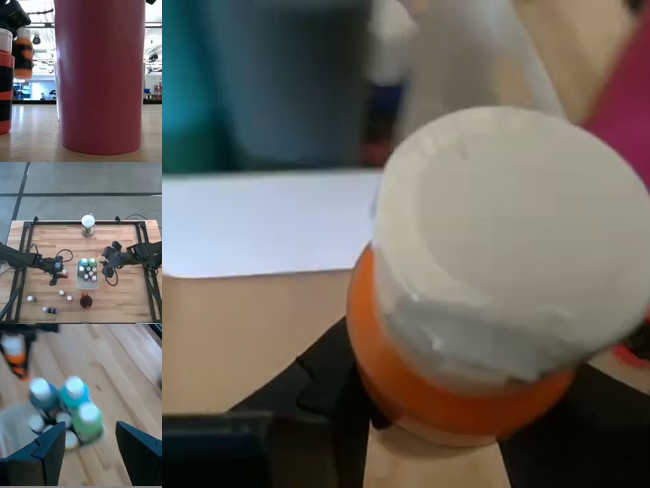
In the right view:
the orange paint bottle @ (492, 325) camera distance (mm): 48
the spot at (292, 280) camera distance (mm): 212
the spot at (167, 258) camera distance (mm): 180
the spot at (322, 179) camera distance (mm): 146
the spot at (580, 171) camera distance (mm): 56
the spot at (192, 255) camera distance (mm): 180
